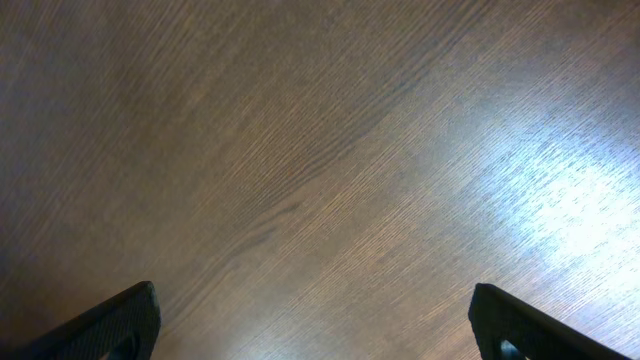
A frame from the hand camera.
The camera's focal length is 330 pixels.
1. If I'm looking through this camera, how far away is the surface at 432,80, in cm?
27.9
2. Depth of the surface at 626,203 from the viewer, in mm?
297
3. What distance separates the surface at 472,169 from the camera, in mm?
298
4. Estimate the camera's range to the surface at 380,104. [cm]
28.7
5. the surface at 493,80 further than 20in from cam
no
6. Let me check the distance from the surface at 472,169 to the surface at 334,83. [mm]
149
